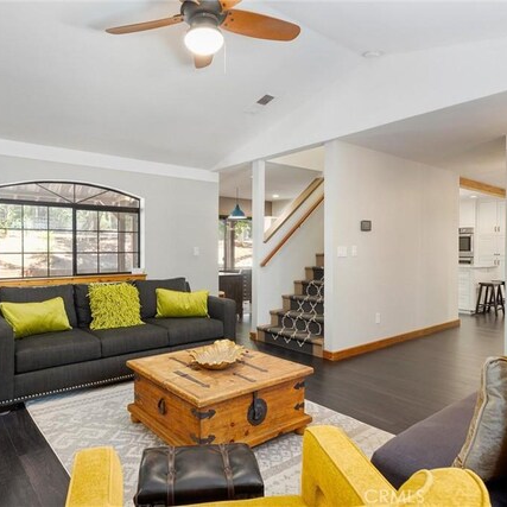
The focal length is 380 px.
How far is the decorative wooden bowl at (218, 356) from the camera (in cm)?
260.9
